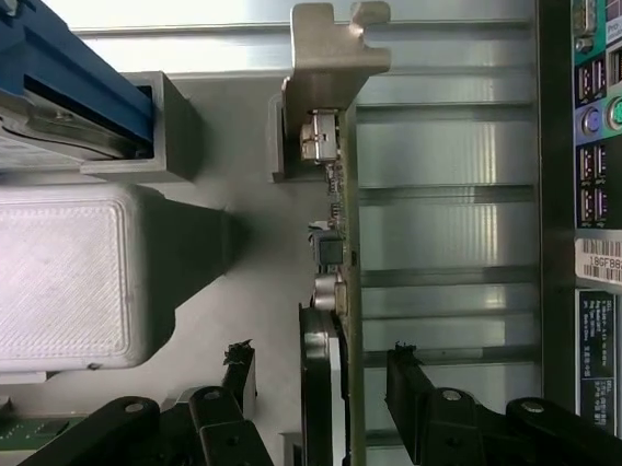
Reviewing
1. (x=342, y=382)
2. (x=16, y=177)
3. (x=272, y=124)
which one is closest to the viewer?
(x=342, y=382)

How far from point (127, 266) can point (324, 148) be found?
7.5cm

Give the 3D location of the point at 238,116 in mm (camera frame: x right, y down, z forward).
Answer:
(-35, -55, 203)

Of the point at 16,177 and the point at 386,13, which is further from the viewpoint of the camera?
the point at 16,177

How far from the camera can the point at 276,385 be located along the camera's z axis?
20.8cm

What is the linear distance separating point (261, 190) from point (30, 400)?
0.492 feet

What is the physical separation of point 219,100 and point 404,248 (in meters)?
0.11

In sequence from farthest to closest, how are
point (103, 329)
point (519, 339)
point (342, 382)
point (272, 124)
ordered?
point (519, 339) > point (272, 124) > point (342, 382) > point (103, 329)

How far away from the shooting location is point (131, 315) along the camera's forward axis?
0.206ft

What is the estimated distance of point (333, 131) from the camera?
4.88 inches

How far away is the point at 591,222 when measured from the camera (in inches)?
7.33

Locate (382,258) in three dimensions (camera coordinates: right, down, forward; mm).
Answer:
(35, 13, 213)

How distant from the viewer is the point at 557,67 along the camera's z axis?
0.19 meters

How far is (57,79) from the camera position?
0.10m

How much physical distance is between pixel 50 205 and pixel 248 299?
0.15 metres

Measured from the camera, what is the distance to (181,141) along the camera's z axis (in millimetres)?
181

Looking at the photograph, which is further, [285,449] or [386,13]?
[285,449]

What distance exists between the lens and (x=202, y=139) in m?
0.20

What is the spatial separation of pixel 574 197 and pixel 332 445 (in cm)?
15.3

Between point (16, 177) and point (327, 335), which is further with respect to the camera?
point (16, 177)

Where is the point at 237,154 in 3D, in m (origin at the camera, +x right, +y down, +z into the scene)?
(-0.035, -0.037, 0.204)

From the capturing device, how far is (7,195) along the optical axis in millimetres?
61
